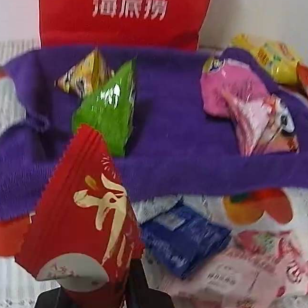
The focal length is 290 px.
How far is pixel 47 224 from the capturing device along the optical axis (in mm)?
64

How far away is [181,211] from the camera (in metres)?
0.22

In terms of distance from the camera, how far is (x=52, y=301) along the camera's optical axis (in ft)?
0.25

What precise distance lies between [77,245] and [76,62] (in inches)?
12.24

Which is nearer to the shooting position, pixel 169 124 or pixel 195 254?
pixel 195 254

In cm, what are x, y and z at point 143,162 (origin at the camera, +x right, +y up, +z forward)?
(-0.8, -0.6, 22.1)

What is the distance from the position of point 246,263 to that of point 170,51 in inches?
11.73

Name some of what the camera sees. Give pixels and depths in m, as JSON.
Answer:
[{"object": "purple towel", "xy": [16, 178], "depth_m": 0.188}, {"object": "red snack packet", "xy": [82, 239], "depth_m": 0.071}, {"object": "yellow packet", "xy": [82, 75], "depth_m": 0.277}]

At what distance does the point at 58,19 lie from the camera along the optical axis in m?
0.33

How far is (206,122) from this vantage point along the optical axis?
0.33 metres

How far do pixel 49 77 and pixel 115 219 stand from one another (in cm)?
28.3

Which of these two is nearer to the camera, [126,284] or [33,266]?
[33,266]

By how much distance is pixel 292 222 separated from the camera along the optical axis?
25.9 centimetres

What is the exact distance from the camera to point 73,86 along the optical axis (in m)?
0.29

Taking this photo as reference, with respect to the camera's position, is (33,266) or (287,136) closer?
(33,266)

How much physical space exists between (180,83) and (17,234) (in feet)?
0.91

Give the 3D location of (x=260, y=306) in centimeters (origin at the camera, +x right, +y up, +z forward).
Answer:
(6.8, -8.7, 15.0)

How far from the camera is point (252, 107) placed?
28.5cm
